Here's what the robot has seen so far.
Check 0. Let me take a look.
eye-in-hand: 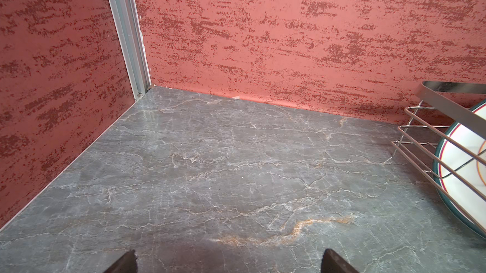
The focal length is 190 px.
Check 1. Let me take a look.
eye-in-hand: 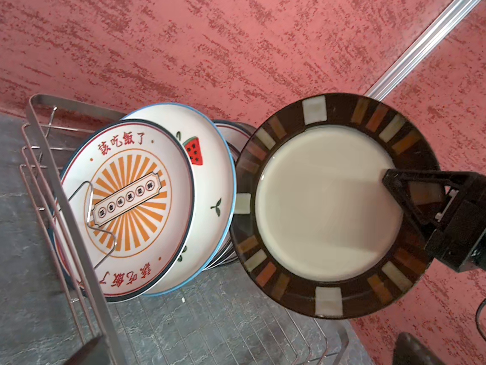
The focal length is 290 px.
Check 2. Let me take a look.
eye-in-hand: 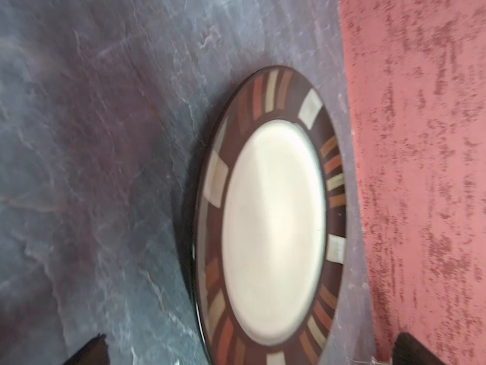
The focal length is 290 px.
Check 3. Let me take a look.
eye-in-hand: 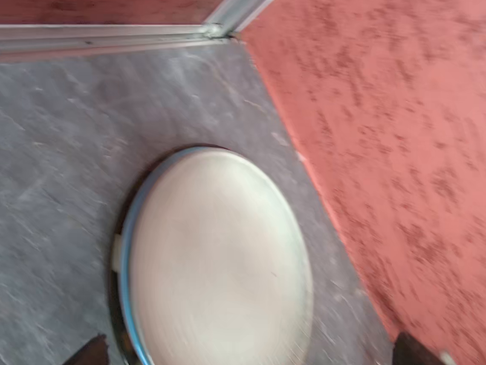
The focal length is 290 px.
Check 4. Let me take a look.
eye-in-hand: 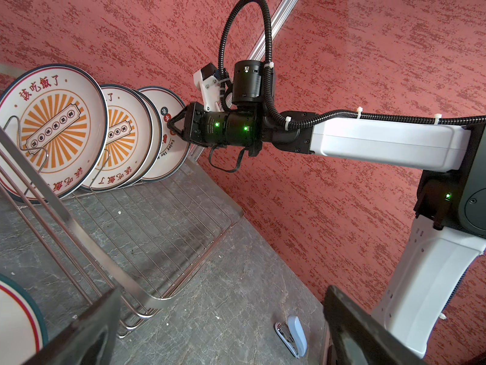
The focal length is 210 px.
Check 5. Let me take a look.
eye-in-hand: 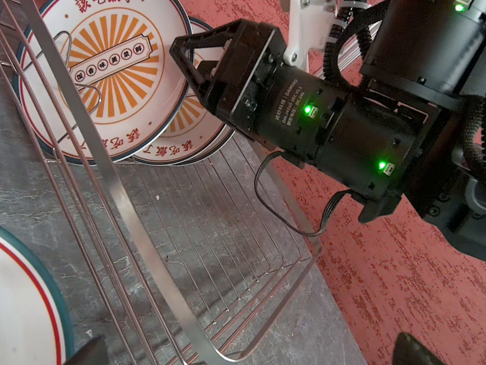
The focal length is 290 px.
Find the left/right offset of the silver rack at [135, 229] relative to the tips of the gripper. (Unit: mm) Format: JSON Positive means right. {"right_mm": -70}
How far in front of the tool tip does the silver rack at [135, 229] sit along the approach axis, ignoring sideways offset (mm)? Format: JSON {"estimate_mm": 90}
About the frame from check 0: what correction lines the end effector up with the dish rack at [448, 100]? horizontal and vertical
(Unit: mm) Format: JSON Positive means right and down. {"right_mm": 259, "down_mm": -43}
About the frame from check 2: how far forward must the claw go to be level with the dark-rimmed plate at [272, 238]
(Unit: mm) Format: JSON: {"estimate_mm": 115}
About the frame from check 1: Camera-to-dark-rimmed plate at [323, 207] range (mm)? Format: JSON {"estimate_mm": 323}
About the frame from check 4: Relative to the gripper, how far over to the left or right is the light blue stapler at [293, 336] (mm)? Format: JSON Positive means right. {"right_mm": 138}
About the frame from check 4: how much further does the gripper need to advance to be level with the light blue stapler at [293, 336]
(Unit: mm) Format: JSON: {"estimate_mm": 161}
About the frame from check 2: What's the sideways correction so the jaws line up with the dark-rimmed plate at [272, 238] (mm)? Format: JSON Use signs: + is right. {"right_mm": 18}
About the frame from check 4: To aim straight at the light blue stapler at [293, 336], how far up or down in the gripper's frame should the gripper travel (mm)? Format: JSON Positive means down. {"down_mm": 332}
